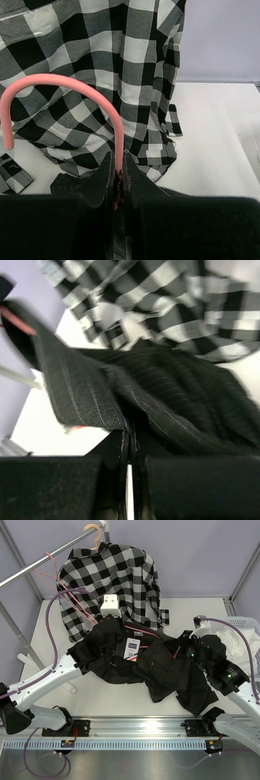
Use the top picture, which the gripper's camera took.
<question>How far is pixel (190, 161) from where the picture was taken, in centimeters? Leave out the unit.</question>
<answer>55.5</answer>
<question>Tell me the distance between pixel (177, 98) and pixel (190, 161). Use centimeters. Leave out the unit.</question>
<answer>21.9</answer>
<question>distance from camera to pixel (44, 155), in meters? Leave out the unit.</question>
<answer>0.479</answer>
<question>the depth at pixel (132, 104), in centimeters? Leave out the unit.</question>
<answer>40.2</answer>
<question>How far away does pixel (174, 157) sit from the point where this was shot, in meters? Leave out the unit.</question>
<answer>0.533</answer>
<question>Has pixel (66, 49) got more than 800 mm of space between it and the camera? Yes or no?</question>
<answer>No.</answer>
